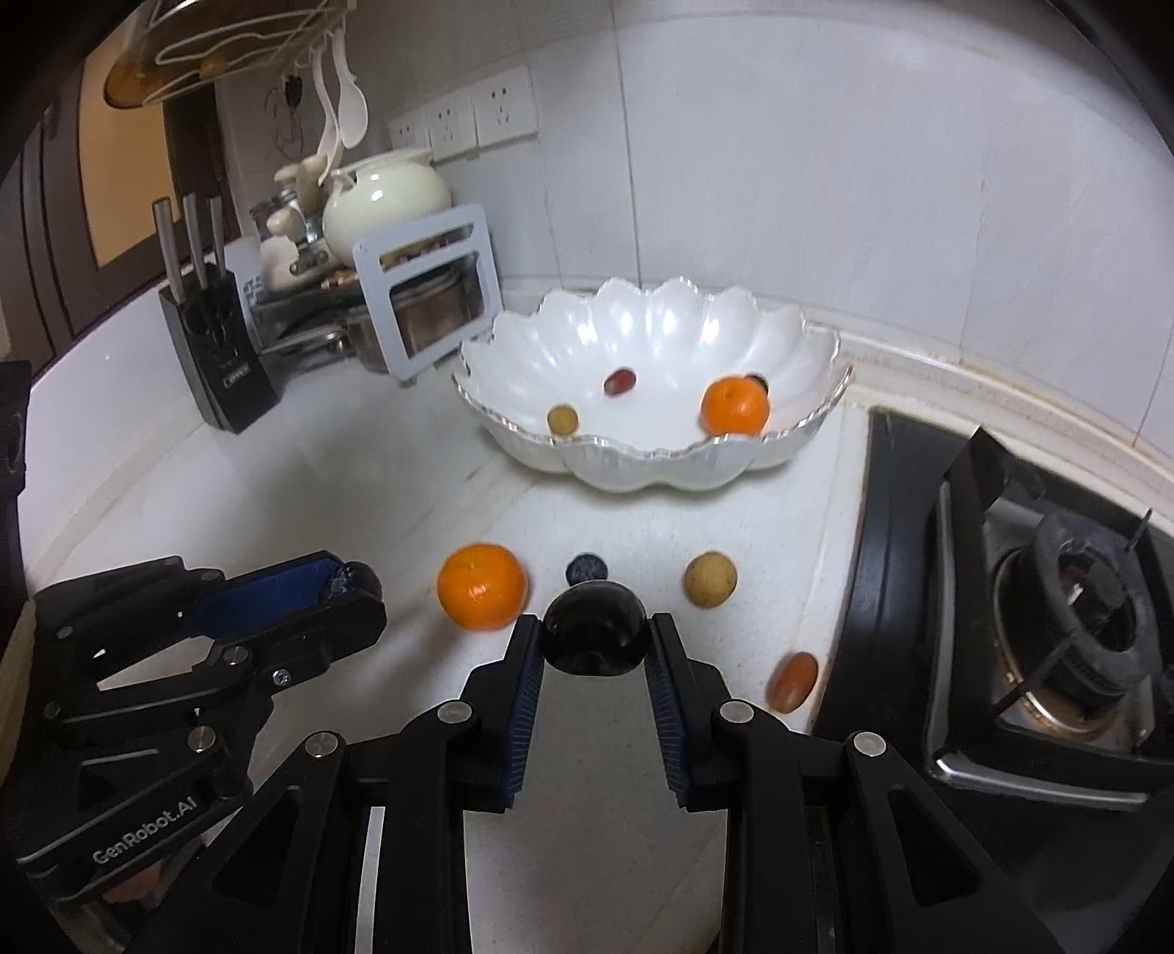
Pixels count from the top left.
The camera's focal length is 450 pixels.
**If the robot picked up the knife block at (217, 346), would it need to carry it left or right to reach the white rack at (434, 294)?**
right

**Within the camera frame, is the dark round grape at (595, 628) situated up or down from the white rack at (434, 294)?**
down

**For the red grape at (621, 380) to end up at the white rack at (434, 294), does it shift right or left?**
left

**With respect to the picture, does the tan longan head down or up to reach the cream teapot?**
up

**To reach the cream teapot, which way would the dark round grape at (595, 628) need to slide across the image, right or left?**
left

